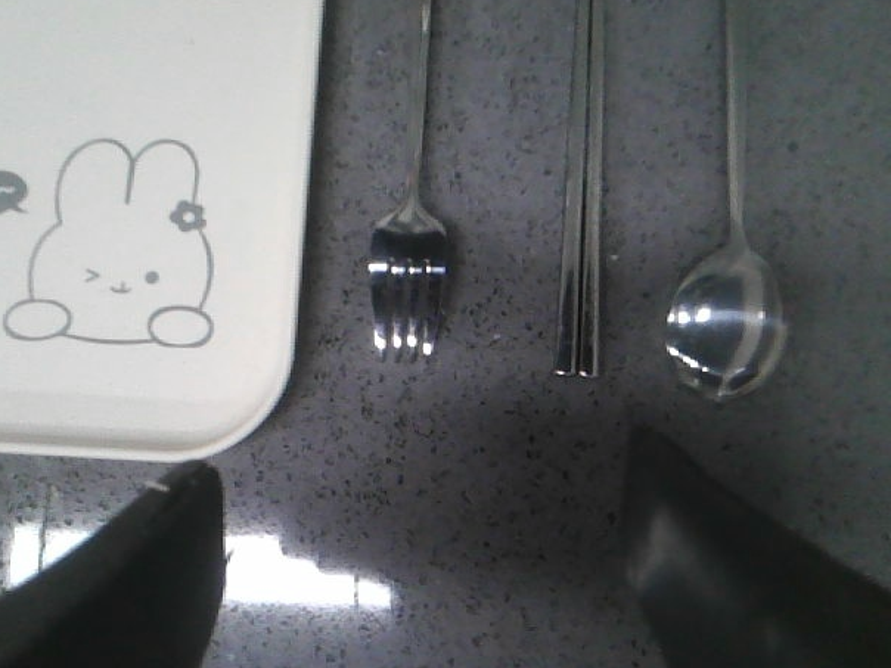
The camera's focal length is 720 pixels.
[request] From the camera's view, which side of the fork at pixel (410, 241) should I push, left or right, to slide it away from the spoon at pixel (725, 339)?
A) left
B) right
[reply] B)
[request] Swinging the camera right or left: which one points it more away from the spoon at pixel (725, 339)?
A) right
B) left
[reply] B)
